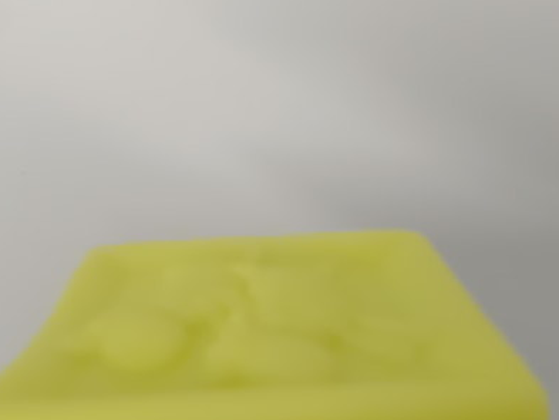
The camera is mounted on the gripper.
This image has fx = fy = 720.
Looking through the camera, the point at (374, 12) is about 20.2 cm away.
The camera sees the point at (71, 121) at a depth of 20.9 cm.
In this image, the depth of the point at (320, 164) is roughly 21.3 cm.
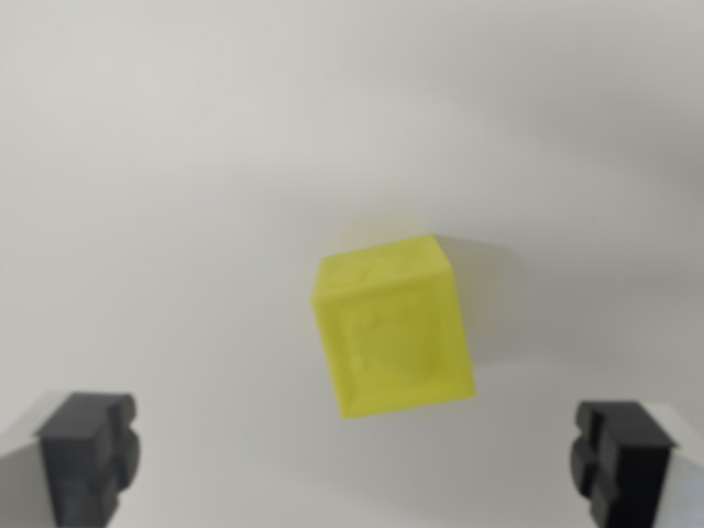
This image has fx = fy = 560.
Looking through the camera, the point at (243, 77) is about 23.5 cm away.
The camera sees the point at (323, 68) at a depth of 23.4 cm.
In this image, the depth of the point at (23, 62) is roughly 23.4 cm.
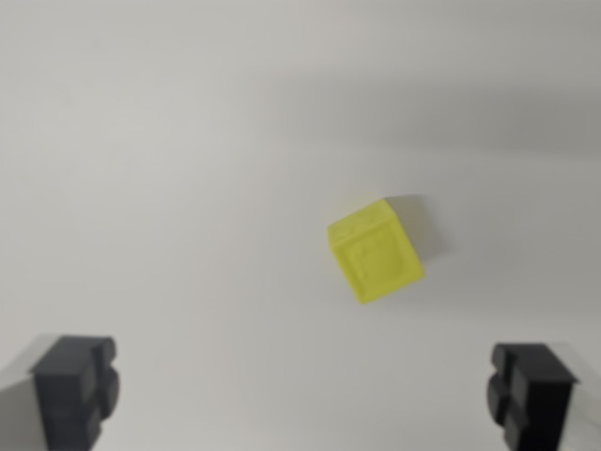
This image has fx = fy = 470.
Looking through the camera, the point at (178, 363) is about 43.2 cm away.
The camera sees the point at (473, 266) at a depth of 40.4 cm.
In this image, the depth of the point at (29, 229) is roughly 40.2 cm.
